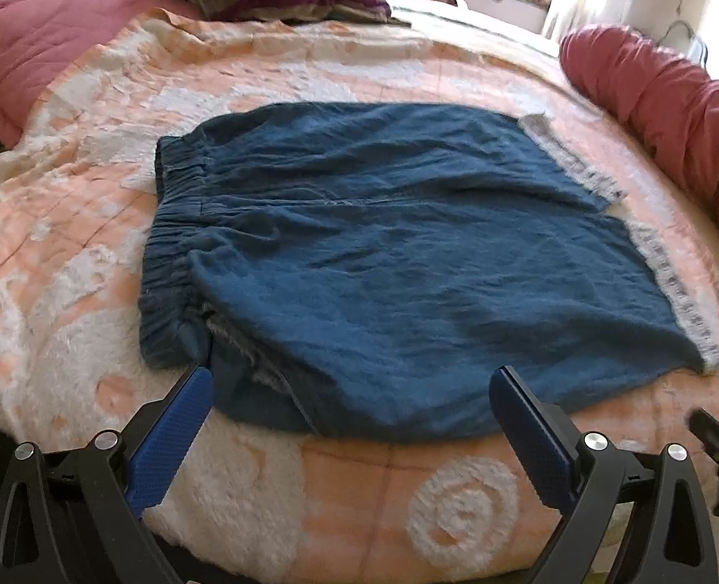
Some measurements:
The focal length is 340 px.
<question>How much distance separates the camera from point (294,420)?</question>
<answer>Estimated at 149 mm.</answer>
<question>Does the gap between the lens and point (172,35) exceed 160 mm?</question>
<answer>yes</answer>
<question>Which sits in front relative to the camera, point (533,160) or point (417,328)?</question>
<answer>point (417,328)</answer>
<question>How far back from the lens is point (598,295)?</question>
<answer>222 mm.</answer>
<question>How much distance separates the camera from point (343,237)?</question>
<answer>Approximately 224 mm.</answer>
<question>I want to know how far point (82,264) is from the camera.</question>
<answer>Depth: 180 mm.</answer>
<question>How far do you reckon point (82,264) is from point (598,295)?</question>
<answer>I'd say 387 mm.</answer>
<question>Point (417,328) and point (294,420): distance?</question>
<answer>84 mm or so.</answer>
